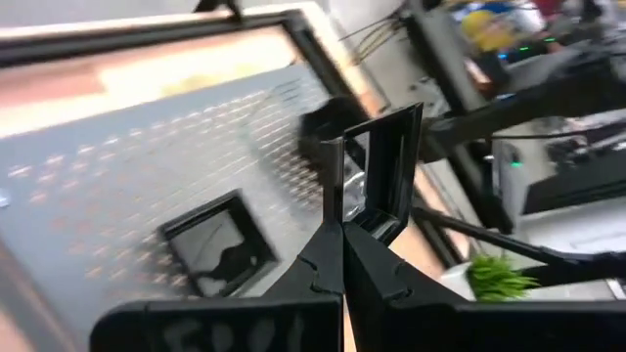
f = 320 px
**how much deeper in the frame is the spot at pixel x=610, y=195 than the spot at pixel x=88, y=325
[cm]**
309.9

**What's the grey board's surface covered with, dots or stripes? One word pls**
Dots

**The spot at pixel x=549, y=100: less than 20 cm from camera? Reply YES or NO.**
NO

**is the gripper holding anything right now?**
Yes, it's holding a black, open square frame or tray-like piece.

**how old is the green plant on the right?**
Can't tell from a photo.

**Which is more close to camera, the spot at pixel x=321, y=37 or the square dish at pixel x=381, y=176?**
square dish at pixel x=381, y=176

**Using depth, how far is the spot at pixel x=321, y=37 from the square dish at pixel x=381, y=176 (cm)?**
65.9

